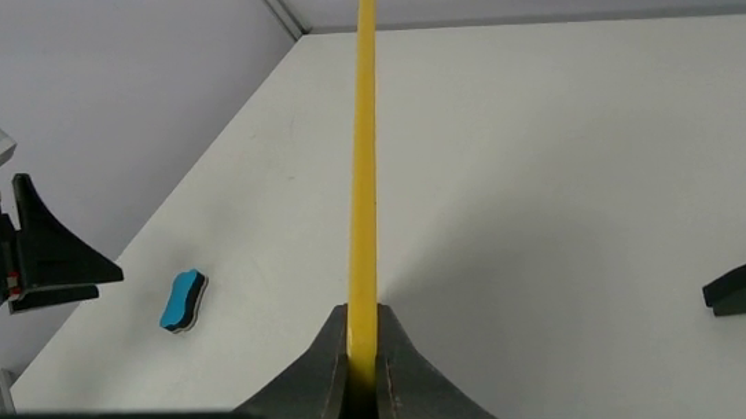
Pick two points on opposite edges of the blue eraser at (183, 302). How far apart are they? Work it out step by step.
Real size ≈ 7.4 cm
Opposite edges: (173, 332), (195, 270)
Size in the image = √((195 - 173)² + (332 - 270)²) = 66 px
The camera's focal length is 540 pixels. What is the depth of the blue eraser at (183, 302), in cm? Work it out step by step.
Distance from the camera = focal length · real size / size in the image = 540 · 7.4 / 66 = 60.5 cm
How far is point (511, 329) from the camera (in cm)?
37.6
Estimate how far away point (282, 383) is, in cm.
9.2
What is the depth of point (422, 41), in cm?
66.2
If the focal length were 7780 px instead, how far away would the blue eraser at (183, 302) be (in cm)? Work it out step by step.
Distance from the camera = focal length · real size / size in the image = 7780 · 7.4 / 66 = 872.3 cm
